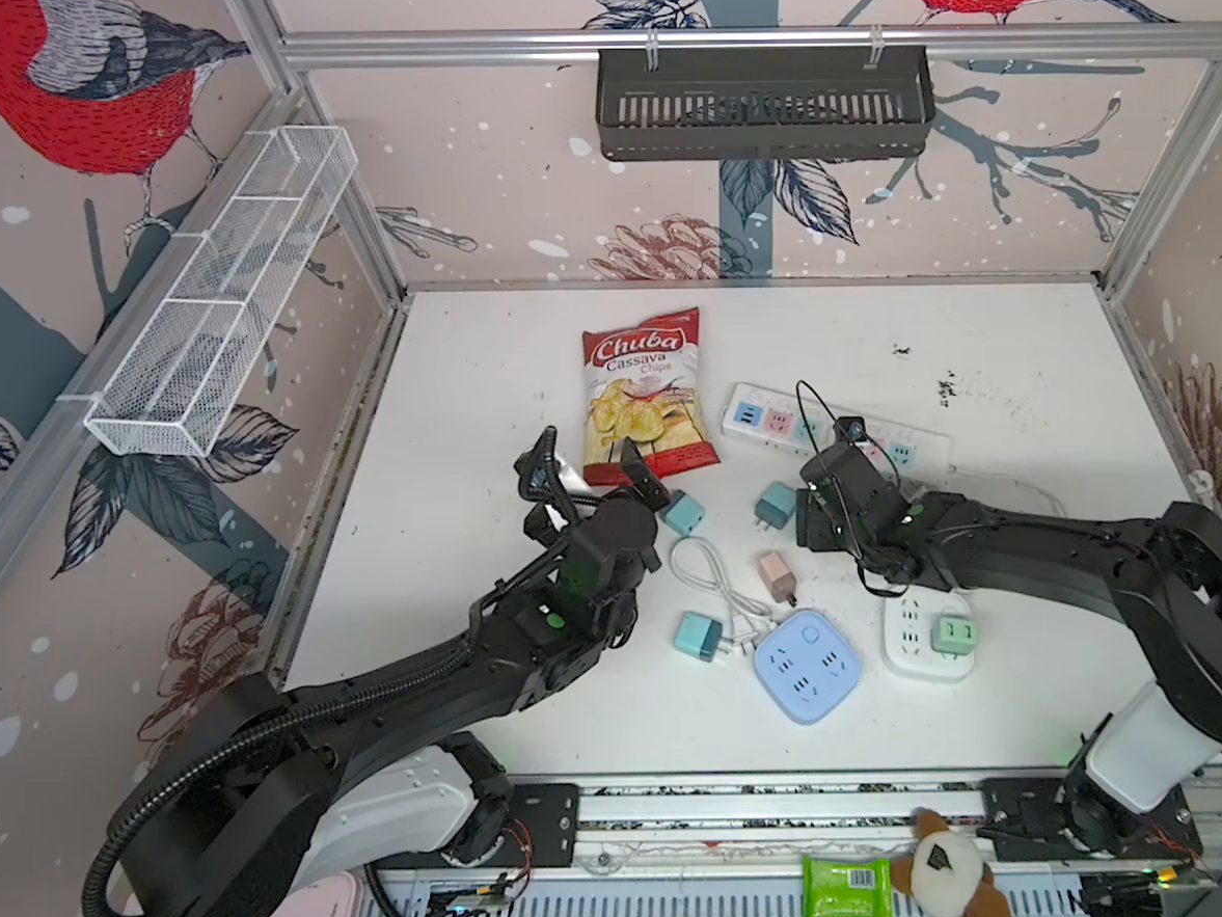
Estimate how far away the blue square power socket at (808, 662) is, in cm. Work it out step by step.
Actual size ≈ 10.6 cm
Endpoints: (773, 697), (842, 627)
Size in pixels = √((842 − 773)² + (697 − 627)²) = 98 px
Focal length ≈ 750 px
Distance from the camera = focal length × actual size / size in pixels = 750 × 10.6 / 98 = 81.1 cm
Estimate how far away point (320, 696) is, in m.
0.470
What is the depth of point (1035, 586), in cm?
56.0
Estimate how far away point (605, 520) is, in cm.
63.6
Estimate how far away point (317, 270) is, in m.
1.070
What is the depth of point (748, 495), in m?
0.976
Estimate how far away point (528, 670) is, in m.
0.576
